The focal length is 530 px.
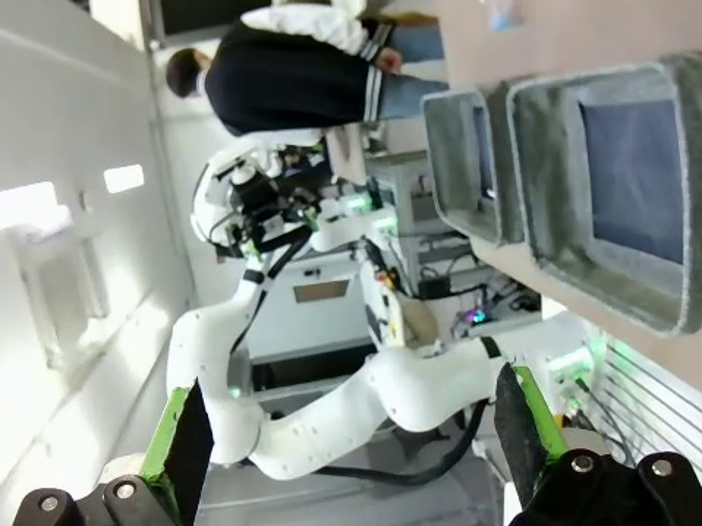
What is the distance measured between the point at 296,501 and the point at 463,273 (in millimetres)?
2376

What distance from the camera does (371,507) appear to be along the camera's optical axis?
12.211ft

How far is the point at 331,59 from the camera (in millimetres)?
1628

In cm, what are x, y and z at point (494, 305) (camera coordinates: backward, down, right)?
(-271.2, 22.1, 74.2)

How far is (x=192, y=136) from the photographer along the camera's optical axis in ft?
18.186

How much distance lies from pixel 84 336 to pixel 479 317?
90.00 inches

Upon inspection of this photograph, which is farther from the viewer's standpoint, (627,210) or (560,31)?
(560,31)

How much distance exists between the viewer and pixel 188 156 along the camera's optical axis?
5.579m

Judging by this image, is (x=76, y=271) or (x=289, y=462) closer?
(x=289, y=462)

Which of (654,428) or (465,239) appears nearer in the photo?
(654,428)

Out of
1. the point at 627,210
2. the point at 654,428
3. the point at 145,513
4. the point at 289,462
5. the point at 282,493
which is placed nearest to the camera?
the point at 145,513

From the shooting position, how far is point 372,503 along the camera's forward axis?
375.3cm

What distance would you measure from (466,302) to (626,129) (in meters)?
2.285

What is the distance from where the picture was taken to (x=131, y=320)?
373.7cm

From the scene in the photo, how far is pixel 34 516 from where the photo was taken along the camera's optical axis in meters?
0.084

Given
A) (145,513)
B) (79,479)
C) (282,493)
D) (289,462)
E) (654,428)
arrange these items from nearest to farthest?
(145,513) < (654,428) < (289,462) < (79,479) < (282,493)

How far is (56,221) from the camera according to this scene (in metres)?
2.865

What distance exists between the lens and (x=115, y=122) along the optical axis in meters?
4.184

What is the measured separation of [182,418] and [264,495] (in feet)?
13.737

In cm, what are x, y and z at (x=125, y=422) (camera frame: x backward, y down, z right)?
(-317.9, 104.6, -145.5)

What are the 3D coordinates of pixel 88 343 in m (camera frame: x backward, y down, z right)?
(-3.010, 0.504, -1.603)

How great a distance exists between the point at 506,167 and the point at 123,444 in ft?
10.326

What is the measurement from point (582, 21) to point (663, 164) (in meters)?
0.194
